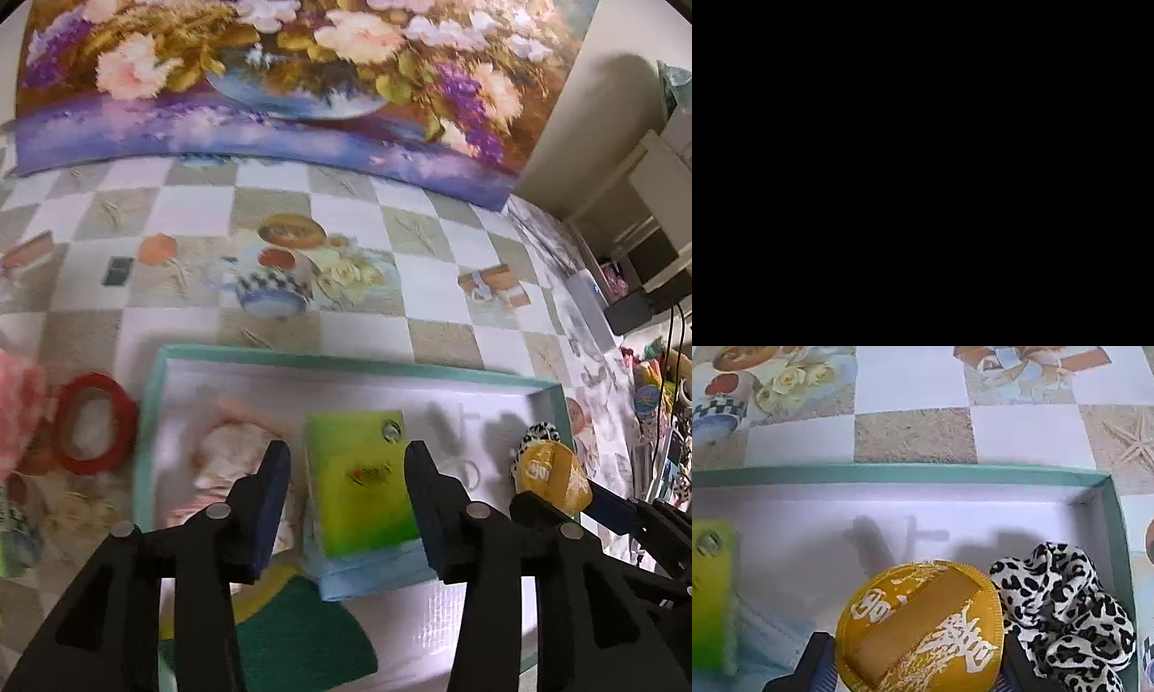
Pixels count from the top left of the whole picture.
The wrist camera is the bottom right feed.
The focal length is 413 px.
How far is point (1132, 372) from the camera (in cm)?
23.0
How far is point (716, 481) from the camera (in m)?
0.197
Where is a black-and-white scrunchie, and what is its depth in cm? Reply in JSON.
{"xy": [1070, 626], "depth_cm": 15.5}
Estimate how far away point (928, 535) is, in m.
0.200
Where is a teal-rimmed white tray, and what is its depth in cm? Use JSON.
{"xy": [849, 475], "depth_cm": 19.1}
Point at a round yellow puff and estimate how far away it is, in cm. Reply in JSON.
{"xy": [919, 642], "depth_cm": 10.8}
